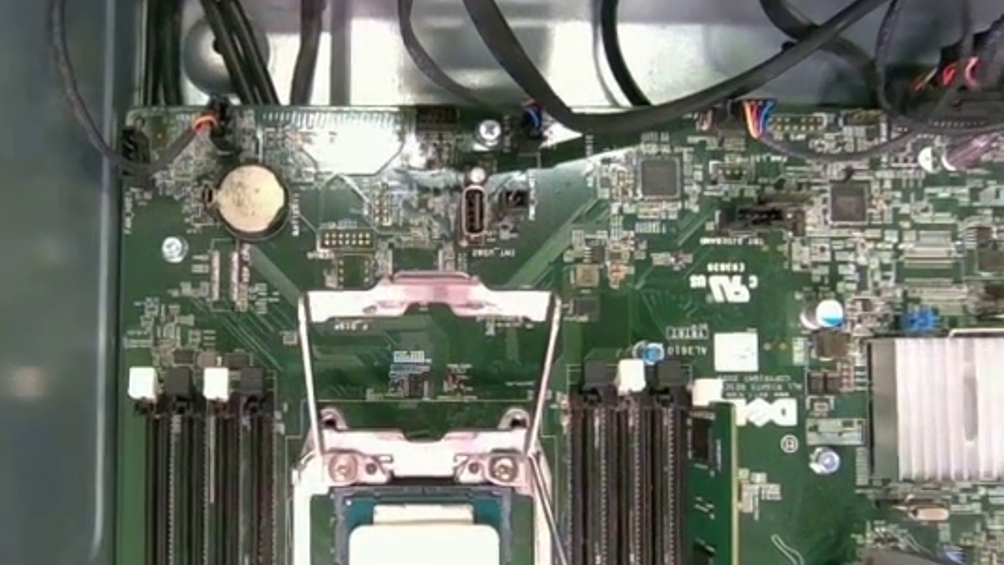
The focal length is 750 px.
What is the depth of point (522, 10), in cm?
24.2
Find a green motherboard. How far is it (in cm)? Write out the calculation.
Pixel: (706, 284)
Opposite edges: (121, 438), (883, 449)
Size in pixels = sqrt((883 - 121)^2 + (449 - 438)^2) = 762 px
Real size ≈ 22.8 cm
Depth = focal length * real size / size in pixels = 750 * 22.8 / 762 = 22.4 cm
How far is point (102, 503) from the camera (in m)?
0.21
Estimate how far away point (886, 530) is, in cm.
22.2
